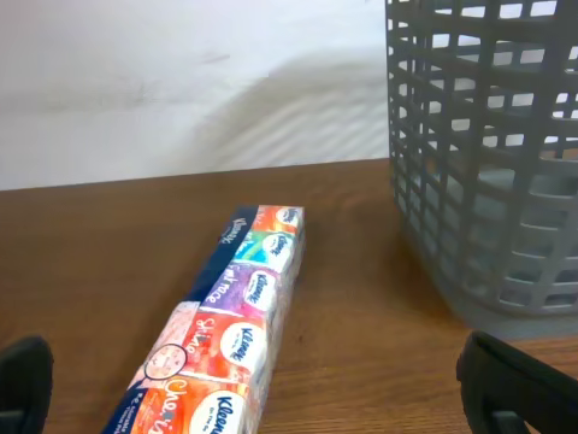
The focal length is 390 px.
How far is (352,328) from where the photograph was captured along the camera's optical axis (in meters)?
0.325

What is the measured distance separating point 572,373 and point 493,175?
0.155 meters

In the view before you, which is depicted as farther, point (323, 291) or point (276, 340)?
point (323, 291)

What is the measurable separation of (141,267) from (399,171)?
28.3 cm

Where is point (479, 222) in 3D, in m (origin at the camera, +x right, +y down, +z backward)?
(0.128, 0.004, -0.269)

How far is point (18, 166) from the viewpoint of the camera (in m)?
0.578

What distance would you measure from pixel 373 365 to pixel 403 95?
221mm

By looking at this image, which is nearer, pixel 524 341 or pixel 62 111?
pixel 524 341

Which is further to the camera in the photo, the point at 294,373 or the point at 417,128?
the point at 417,128

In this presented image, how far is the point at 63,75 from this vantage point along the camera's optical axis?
1.718ft

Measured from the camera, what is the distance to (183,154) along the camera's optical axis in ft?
1.951

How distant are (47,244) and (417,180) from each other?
1.382ft

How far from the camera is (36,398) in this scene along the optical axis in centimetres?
7.8

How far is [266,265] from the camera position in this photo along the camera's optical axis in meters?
0.315

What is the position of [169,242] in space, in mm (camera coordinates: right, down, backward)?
(-139, 30, -446)

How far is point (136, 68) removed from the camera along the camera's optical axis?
530mm

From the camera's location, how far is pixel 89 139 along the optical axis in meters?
0.569

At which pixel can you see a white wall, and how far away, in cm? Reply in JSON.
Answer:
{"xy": [123, 84], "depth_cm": 53.8}
